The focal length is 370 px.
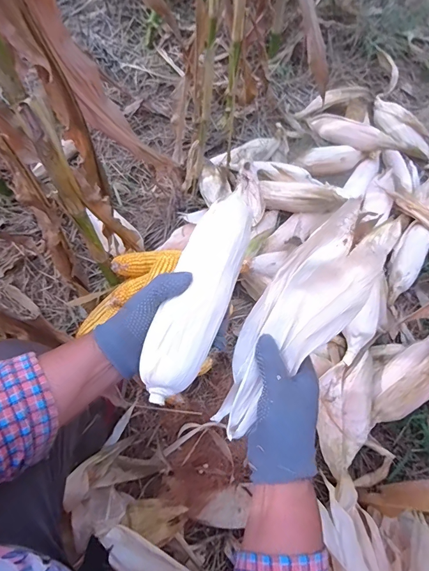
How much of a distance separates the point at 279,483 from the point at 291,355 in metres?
0.110

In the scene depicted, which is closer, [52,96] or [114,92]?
[52,96]

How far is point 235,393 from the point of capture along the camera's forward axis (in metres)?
0.367

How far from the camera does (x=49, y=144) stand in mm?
484

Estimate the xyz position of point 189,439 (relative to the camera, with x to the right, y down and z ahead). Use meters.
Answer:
(-0.052, 0.315, 0.750)

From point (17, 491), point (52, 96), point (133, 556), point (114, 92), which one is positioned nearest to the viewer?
point (17, 491)

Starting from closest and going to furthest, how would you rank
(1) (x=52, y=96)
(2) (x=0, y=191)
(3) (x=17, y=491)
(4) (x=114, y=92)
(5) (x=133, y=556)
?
(3) (x=17, y=491), (1) (x=52, y=96), (5) (x=133, y=556), (2) (x=0, y=191), (4) (x=114, y=92)

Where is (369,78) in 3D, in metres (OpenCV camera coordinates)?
(0.528, -0.705, 1.244)

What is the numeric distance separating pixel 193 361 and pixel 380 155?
990mm

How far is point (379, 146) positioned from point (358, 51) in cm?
45.4

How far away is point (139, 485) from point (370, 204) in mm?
879

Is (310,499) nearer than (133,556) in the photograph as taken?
Yes

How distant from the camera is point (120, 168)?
107.7 cm

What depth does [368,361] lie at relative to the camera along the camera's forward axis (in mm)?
784

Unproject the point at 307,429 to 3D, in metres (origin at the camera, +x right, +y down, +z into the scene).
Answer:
(0.084, 0.130, 0.331)

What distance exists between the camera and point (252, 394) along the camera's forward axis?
1.220 feet

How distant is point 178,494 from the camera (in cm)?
70.8

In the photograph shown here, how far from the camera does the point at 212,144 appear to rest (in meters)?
1.119

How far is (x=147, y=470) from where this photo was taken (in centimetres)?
67.2

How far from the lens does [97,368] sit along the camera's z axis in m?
0.367

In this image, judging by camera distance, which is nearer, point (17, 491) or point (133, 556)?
point (17, 491)

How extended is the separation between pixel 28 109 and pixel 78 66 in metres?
0.128

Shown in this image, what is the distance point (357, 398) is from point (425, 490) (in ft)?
0.732
